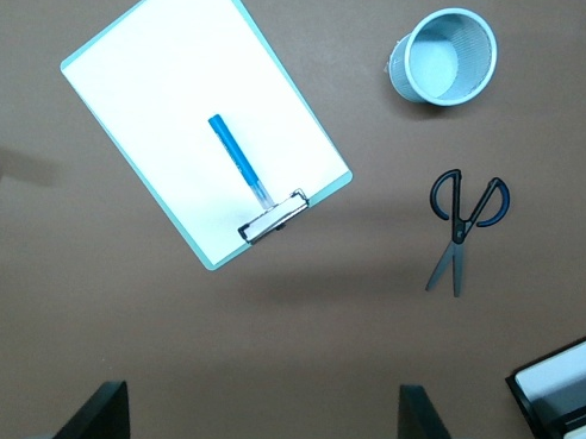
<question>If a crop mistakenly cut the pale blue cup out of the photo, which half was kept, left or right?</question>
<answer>left</answer>
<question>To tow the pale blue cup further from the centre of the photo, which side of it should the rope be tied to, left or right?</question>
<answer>right</answer>
